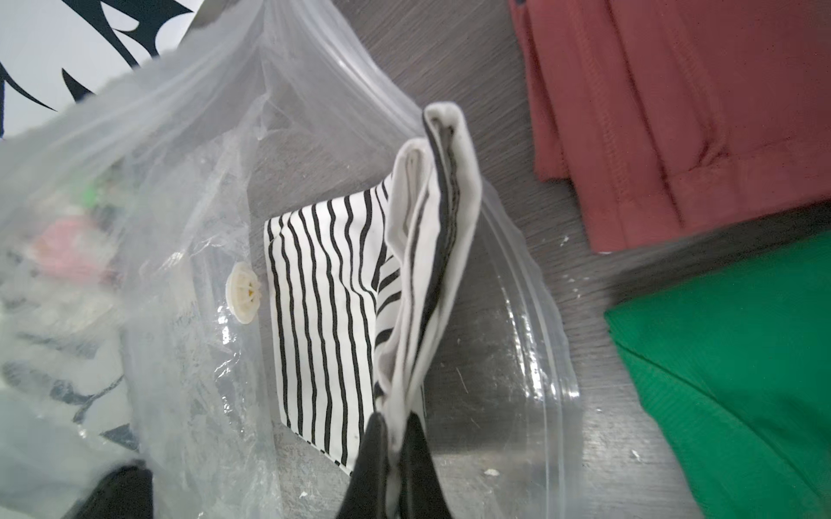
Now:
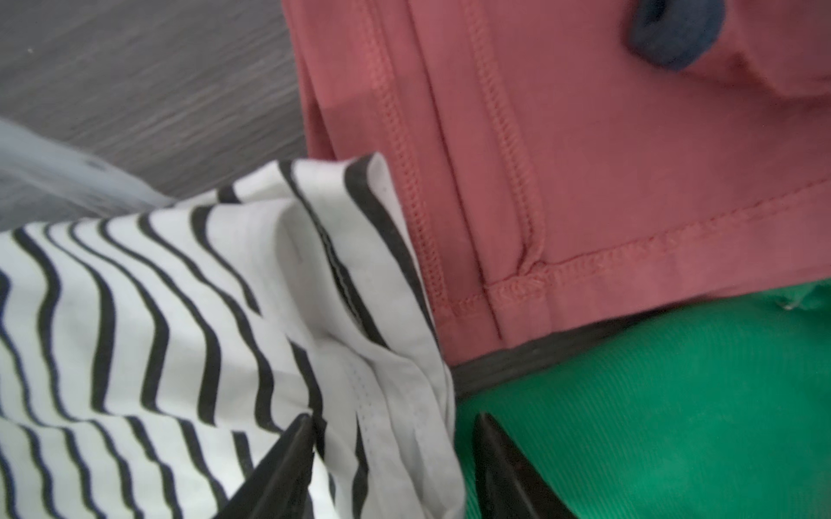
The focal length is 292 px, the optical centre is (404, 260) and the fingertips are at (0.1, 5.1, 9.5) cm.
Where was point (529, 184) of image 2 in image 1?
[711, 95]
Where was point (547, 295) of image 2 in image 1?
[731, 181]
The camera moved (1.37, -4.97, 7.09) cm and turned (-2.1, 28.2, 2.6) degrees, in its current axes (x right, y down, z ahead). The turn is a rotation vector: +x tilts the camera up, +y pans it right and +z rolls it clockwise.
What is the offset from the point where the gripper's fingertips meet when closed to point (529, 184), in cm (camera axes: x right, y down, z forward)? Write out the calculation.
Match in image 1: (711, 95)
Lens distortion: small, but non-square pixels can throw off triangulation
Estimated depth ≈ 8.5 cm
Right of the camera = (x - centre x) × depth / focal length = (529 - 404) × 8.5 / 292 = 3.6 cm
Down from the camera = (y - centre y) × depth / focal length = (184 - 260) × 8.5 / 292 = -2.2 cm
Offset = (right, down, depth) - fingertips = (3.6, -2.2, 8.5) - (0.1, 5.1, 9.5) = (3.5, -7.3, -1.0) cm
Would closing now pinch that exact spot? no
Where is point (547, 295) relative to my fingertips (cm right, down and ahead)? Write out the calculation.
Match in image 1: (731, 181)
Lens distortion: small
Corrected for the turn = (731, 181) rotated by (2.1, -28.2, -2.6) degrees = (509, 186)
Parallax in y = 186 - 295 = -109 px
Pixels from centre = 186 - 260 = -74 px
Depth = (focal length × move down - pixels from centre × move ahead) / parallax = (292 × (-4.97) - (-74) × 7.09) / (-109) = (-1451.24 - (-524.66)) / (-109) = -926.58 / (-109) = 8.5 cm
Right of the camera = (x - centre x) × depth / focal length = (547 - 404) × 8.5 / 292 = 4.2 cm
Down from the camera = (y - centre y) × depth / focal length = (295 - 260) × 8.5 / 292 = 1.0 cm
Offset = (right, down, depth) - fingertips = (4.2, 1.0, 8.5) - (0.1, 5.1, 9.5) = (4.1, -4.1, -1.0) cm
Would closing now pinch that exact spot? no
